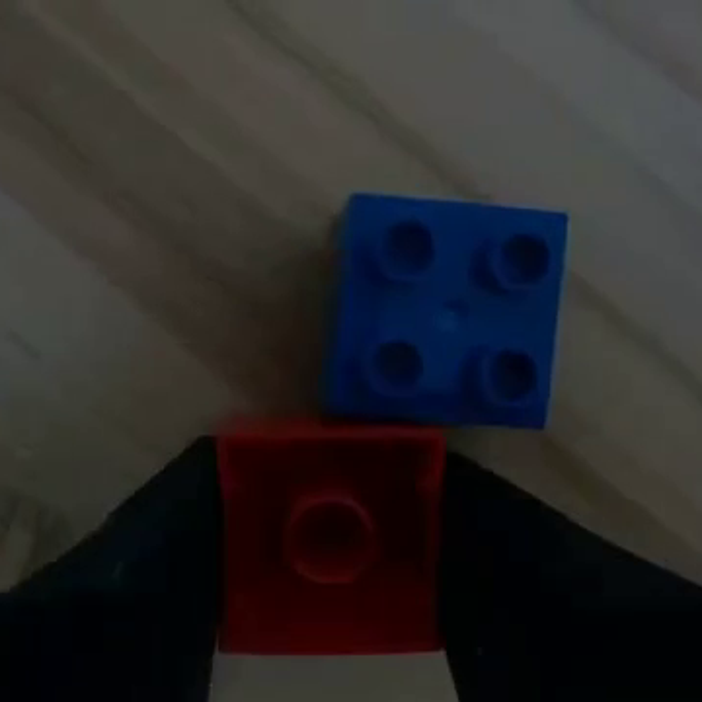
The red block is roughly 3.0 cm across.
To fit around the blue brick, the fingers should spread 3.0 cm.
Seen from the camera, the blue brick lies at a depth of 8.7 cm.
